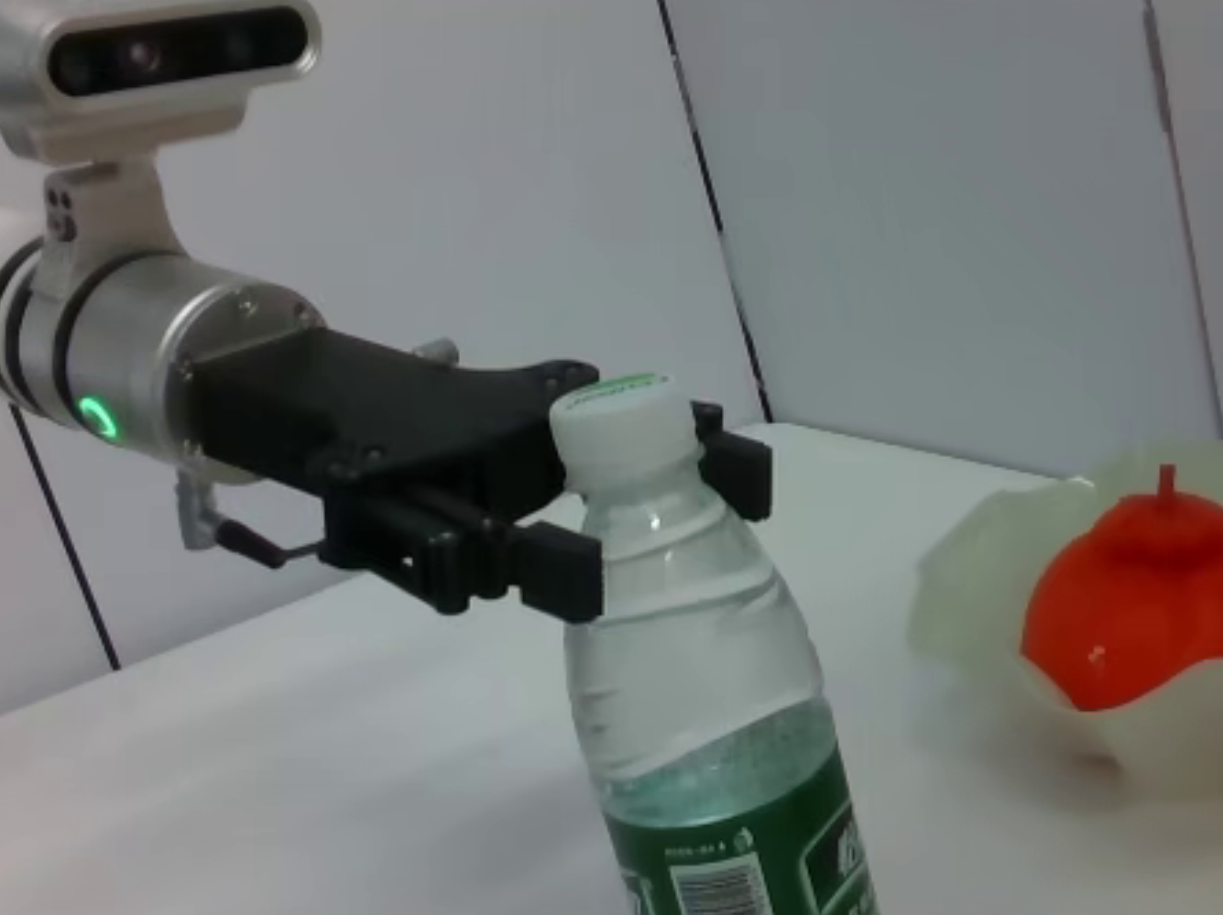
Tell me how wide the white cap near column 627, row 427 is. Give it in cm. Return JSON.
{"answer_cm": 3.1}
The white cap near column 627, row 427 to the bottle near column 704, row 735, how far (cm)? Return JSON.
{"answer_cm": 7.2}
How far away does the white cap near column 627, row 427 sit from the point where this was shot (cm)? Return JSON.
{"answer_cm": 37.0}
